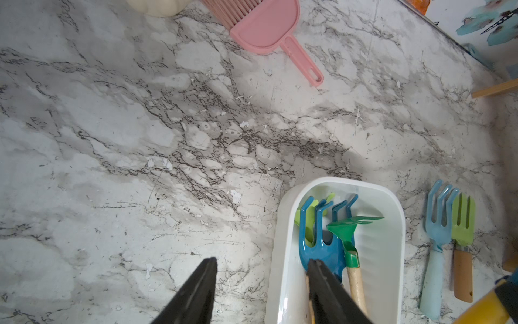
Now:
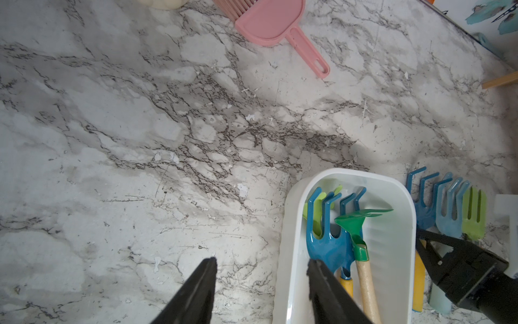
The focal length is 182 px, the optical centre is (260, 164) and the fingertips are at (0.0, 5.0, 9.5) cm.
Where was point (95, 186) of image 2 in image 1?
[86, 192]
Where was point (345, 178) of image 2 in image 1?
[337, 186]
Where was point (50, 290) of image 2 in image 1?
[38, 297]
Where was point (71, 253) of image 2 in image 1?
[61, 260]
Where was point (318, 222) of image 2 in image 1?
[311, 228]
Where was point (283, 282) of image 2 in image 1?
[275, 288]
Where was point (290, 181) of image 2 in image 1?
[284, 187]
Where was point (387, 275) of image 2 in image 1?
[377, 281]
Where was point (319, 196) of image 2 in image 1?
[311, 203]
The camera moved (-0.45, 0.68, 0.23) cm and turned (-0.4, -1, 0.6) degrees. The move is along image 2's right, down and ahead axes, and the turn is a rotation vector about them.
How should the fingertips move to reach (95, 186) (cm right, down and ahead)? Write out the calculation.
In image 1: (86, 192)
Lens distortion: small
With the camera's turn undone = (86, 192) rotated by (0.4, 1, -0.6) degrees = (92, 192)
Parallax in y = 192 - 186 = 6 px, too small to triangulate
Depth by eye ≈ 19.1 cm
Right of the camera ≈ -17.5 cm
Down from the camera ≈ 2.1 cm
Offset = (right, down, depth) - fingertips = (-17.5, 2.1, 19.1) - (0.0, 5.0, 9.5) = (-17.5, -2.9, 9.6) cm
Between the fingers? no
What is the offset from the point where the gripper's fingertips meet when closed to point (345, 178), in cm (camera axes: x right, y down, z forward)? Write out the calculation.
In image 1: (337, 186)
Lens distortion: small
With the camera's turn undone = (337, 186) rotated by (0.4, 1, -0.6) degrees = (341, 184)
Parallax in y = 184 - 178 = 6 px, too small to triangulate
Depth by eye ≈ 22.7 cm
Right of the camera = (x - centre x) · depth / focal length = (345 - 260) · 22.7 / 182 = 10.6 cm
Down from the camera = (y - centre y) · depth / focal length = (178 - 164) · 22.7 / 182 = 1.7 cm
Offset = (right, down, depth) - fingertips = (10.6, 1.7, 22.7) - (0.0, 5.0, 9.5) = (10.6, -3.3, 13.2) cm
Between the fingers? no
